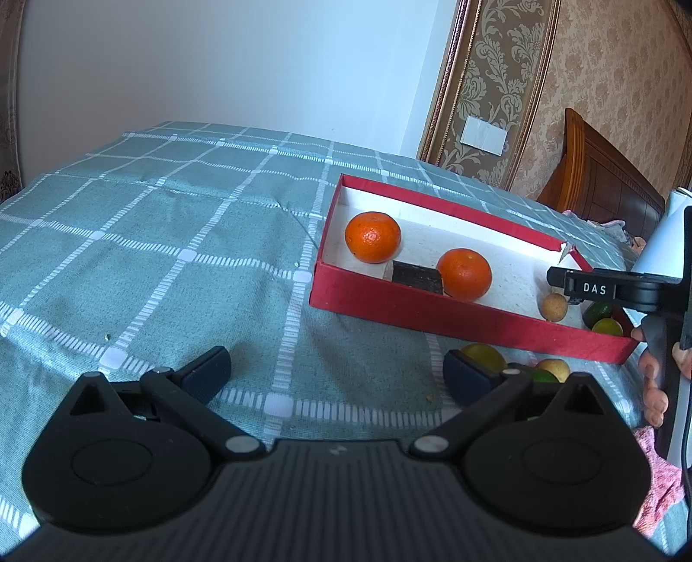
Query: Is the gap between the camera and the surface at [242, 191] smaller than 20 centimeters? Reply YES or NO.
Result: NO
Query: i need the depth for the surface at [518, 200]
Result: 63.6 centimeters
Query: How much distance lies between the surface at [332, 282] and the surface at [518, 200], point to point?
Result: 63.1 centimeters
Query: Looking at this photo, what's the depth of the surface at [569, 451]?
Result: 4.7 centimeters
